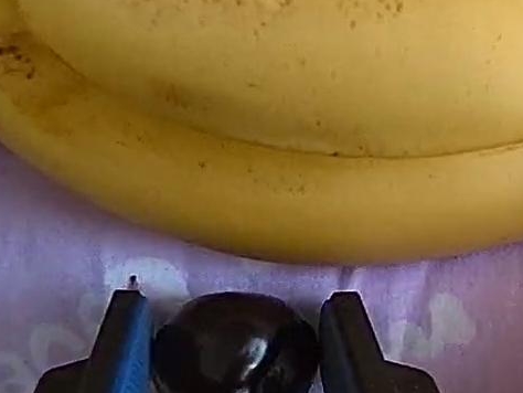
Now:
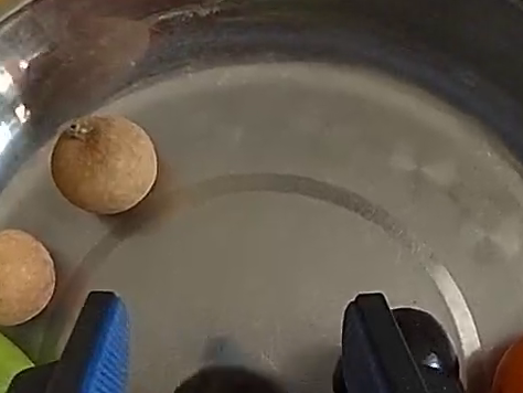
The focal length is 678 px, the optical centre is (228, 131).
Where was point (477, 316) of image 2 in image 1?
out of view
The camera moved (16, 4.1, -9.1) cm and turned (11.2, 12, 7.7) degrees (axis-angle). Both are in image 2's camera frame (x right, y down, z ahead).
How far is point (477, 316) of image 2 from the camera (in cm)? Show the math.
Same point in image 1: out of view, so can't triangulate
Depth ≈ 15.4 cm
